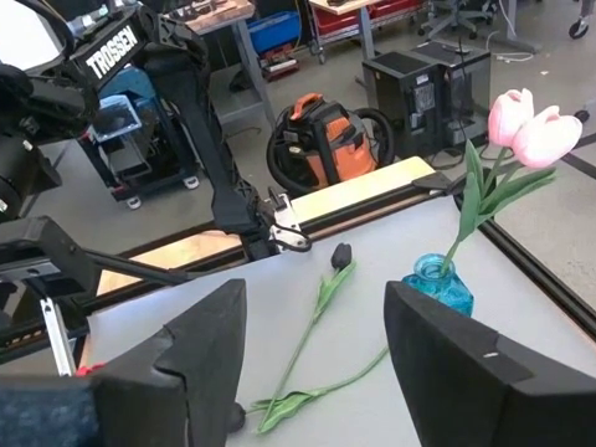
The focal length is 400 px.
Query: Which one is closer to the lens, the spot at pixel <365, 231> or the spot at pixel <450, 257>, in this image?
Result: The spot at pixel <450, 257>.
Query: What's the as-the-crow-flies distance from the spot at pixel <486, 91> to the spot at pixel <365, 231>?
Result: 191.1 centimetres.
Query: Is the spot at pixel <289, 364> at less than 140 centimetres from the camera? Return a boolean.
Result: True
Query: Does the spot at pixel <450, 422> sit beyond the 4.3 centimetres mark from the camera? Return a boolean.
Result: True
